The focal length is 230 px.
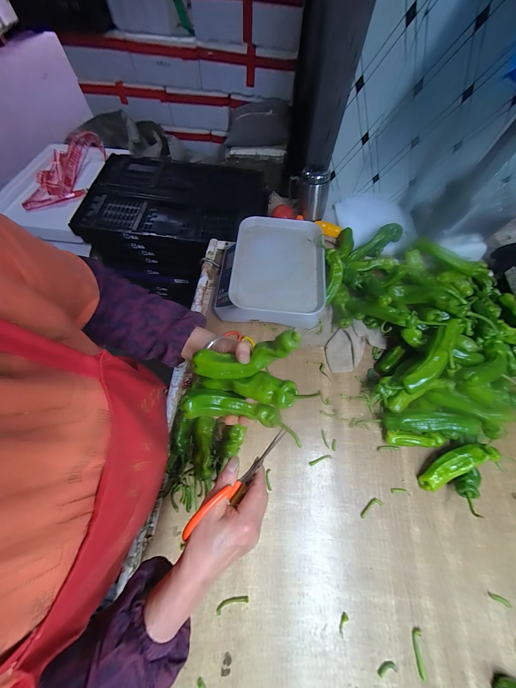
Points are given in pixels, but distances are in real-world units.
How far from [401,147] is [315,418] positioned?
0.786 meters

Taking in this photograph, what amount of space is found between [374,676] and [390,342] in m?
0.602

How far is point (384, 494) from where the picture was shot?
472mm

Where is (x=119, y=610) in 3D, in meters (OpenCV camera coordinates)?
(-0.133, 0.255, 0.224)

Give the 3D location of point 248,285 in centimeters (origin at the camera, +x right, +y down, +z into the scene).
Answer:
(-2.2, -13.8, 55.0)

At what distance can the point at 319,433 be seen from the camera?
51.3cm

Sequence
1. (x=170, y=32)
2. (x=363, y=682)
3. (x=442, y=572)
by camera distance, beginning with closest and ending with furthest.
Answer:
(x=363, y=682) < (x=442, y=572) < (x=170, y=32)

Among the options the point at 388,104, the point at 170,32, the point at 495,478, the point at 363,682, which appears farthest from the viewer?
the point at 170,32

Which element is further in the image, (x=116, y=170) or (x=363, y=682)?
(x=116, y=170)

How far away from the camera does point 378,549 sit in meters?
0.437

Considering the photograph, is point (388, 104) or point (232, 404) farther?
point (388, 104)

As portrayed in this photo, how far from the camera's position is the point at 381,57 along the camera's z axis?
1.702 feet

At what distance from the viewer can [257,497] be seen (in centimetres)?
28.5

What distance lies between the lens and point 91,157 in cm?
104.5

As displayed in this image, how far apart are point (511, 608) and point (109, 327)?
2.723ft

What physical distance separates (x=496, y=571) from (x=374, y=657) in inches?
10.72

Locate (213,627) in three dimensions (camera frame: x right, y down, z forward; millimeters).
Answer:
(-73, 466, 385)

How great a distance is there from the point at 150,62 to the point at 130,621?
7.772 feet

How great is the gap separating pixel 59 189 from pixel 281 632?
145.4 centimetres

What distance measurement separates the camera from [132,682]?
0.204m

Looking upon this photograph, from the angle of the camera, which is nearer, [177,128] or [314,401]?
[314,401]

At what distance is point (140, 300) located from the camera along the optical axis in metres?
0.357

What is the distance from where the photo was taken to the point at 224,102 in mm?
1514
